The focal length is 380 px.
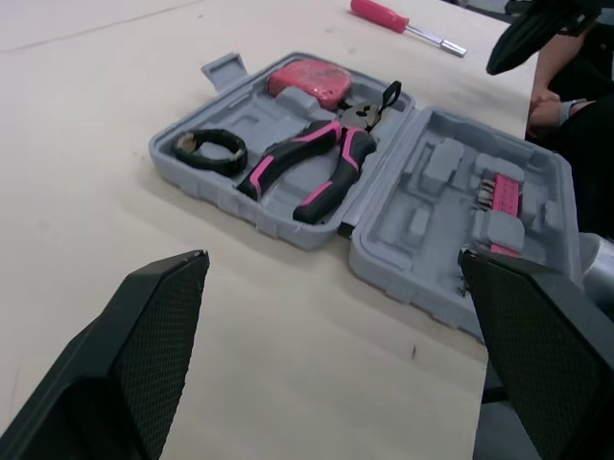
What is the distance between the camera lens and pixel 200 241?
0.20m

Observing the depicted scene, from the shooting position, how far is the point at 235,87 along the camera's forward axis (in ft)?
0.91

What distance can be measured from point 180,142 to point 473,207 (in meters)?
0.19

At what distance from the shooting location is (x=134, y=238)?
0.627 ft

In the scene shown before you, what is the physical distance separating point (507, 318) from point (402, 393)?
0.310 ft

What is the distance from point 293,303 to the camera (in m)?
0.18

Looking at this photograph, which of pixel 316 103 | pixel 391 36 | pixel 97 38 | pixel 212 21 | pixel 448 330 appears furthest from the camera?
pixel 391 36

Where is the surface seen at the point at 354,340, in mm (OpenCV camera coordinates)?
(24, 51, 172)

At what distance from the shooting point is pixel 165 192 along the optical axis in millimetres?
218

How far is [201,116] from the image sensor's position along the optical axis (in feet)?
0.83

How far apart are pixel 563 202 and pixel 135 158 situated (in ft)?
0.93

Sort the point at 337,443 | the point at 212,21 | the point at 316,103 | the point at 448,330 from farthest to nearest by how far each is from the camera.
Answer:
the point at 212,21
the point at 316,103
the point at 448,330
the point at 337,443

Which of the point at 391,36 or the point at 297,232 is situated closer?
the point at 297,232

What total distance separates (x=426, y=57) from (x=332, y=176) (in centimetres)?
32.2

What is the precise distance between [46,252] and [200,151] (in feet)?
0.33

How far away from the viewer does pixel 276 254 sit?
0.657ft

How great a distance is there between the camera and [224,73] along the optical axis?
0.903 feet

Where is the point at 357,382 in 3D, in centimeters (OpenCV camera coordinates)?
(2.3, 6.5, 15.9)

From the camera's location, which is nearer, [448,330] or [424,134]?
[448,330]

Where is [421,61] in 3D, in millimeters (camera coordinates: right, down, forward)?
(142, -199, 449)

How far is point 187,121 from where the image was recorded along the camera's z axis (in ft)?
0.79

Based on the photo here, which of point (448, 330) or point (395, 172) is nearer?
point (448, 330)

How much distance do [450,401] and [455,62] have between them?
436 millimetres
